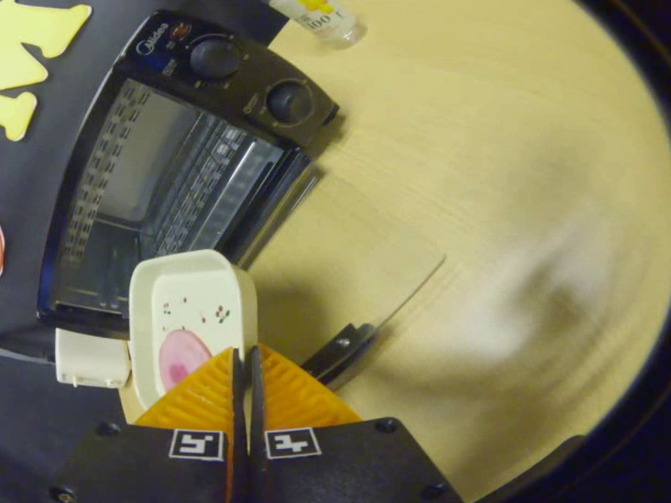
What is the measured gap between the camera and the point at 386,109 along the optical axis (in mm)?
228

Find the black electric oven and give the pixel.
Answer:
(175, 163)

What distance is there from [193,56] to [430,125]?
0.178 metres

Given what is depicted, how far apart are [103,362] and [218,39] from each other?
0.580 metres

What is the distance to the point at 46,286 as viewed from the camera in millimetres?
171

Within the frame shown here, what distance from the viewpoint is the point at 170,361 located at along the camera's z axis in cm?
17.3

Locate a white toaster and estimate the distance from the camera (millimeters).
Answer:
(93, 355), 362 millimeters

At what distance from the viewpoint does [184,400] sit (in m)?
0.086

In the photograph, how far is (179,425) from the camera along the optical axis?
0.070 meters

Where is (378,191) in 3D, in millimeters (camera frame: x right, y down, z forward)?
(35, -51, 221)

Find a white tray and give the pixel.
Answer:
(192, 311)

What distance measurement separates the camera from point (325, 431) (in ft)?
0.235

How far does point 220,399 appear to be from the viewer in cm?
9.2

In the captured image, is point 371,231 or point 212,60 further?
point 371,231

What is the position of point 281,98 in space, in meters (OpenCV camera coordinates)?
(-0.032, -0.128, 0.188)

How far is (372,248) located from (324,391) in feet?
0.424

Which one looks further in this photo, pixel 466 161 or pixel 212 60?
pixel 466 161

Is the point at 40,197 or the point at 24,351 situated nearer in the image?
the point at 40,197

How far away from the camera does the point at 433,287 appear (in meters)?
0.181

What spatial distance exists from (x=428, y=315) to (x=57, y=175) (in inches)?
26.16
